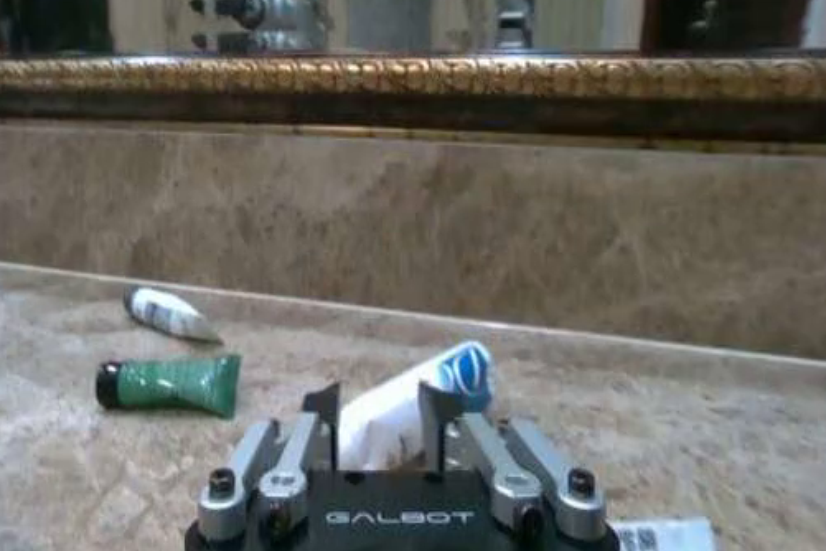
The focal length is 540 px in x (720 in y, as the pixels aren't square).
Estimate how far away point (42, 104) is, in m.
0.570
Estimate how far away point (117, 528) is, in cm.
29.7
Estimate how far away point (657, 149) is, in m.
0.425
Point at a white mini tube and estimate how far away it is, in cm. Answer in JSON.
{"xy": [380, 424], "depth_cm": 31.5}
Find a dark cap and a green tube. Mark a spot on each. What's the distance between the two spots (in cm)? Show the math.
Dark cap: at (109, 370), depth ≈ 38.4 cm
Green tube: at (190, 383), depth ≈ 38.2 cm
Offset in the image plane ≈ 5.9 cm
Depth offset = 38.4 − 38.2 = 0.2 cm
Distance = √(offset in the image plane² + depth offset²) = √(5.9² + 0.2²) = 5.9 cm
